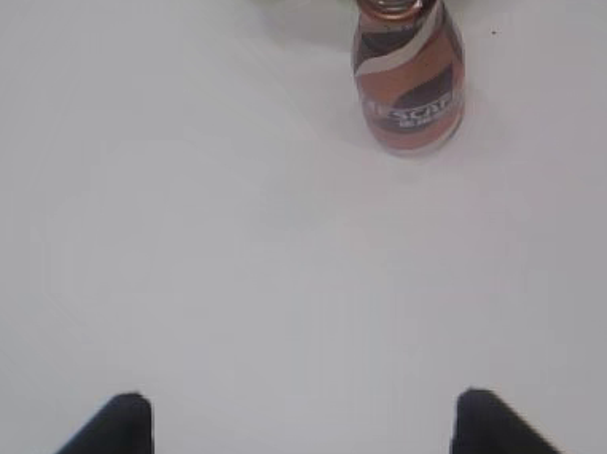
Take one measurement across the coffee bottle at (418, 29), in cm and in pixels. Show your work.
Real size ≈ 4.6 cm
Edges: (355, 35), (454, 27)
Size in the image = √((454 - 355)² + (35 - 27)²) = 99 px
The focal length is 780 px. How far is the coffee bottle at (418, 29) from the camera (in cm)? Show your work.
Distance = focal length × real size / size in the image = 780 × 4.6 / 99 = 36.2 cm
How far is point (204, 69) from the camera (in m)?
0.512
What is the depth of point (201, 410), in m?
0.453
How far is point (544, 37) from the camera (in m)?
0.467
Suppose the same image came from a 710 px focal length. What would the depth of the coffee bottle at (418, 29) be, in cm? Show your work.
Distance = focal length × real size / size in the image = 710 × 4.6 / 99 = 33.0 cm
